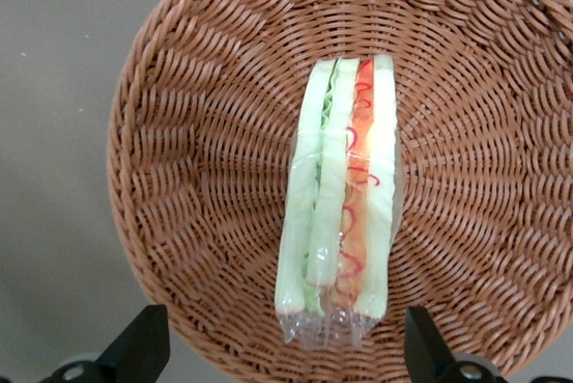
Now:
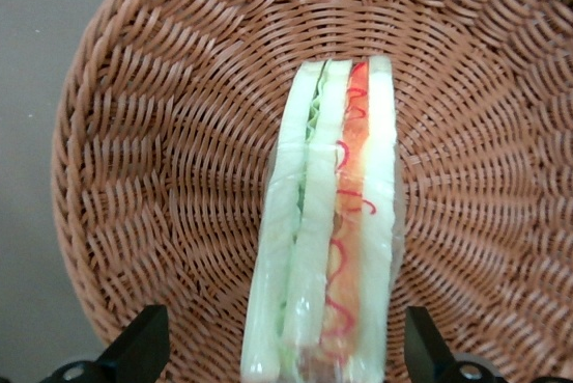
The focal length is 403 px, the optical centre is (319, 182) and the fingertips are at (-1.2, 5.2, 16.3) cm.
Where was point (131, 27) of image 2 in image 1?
[173, 33]
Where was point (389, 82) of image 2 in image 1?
[390, 77]
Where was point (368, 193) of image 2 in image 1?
[373, 169]
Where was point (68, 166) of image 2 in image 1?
[121, 151]
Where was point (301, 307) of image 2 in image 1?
[321, 253]
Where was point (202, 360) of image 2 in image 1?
[232, 318]
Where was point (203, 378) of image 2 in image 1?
[234, 332]
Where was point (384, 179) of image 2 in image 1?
[387, 157]
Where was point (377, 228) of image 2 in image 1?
[380, 196]
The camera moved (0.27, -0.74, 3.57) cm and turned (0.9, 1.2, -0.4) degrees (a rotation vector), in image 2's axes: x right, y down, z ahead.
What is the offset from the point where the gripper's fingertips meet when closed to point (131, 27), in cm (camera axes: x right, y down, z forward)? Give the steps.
Match in image 1: (173, 33)
Lens distortion: small
Without the rotation = (173, 33) rotated by (-0.9, -1.2, 0.4) degrees = (165, 38)
Parallax in x = 165 - 131 = 34 px
Pixels from centre = 165 - 319 = -154 px
Depth = (focal length * move right - pixels from centre * move ahead) / parallax = (403 * 0.27 - (-154) * 3.57) / 34 = (108.81 - (-549.78)) / 34 = 658.59 / 34 = 19.4 cm
Right of the camera: about -9.2 cm
Down from the camera: about -7.5 cm
Offset = (right, down, depth) - fingertips = (-9.2, -7.5, 19.4) - (-1.2, 5.2, 16.3) = (-8.0, -12.7, 3.1) cm
Would closing now pinch that exact spot? no
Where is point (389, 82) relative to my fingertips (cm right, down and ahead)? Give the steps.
Match in image 1: (390, 77)
Lens distortion: small
Without the rotation = (390, 77) rotated by (-0.9, -1.2, 0.4) degrees = (382, 85)
Parallax in x = 382 - 389 = -7 px, too small to triangulate
Depth: about 18.7 cm
Right of the camera = (x - centre x) * depth / focal length = (389 - 319) * 18.7 / 403 = 3.2 cm
Down from the camera = (y - centre y) * depth / focal length = (82 - 182) * 18.7 / 403 = -4.6 cm
Offset = (right, down, depth) - fingertips = (3.2, -4.6, 18.7) - (-1.2, 5.2, 16.3) = (4.4, -9.8, 2.4) cm
Would closing now pinch that exact spot? no
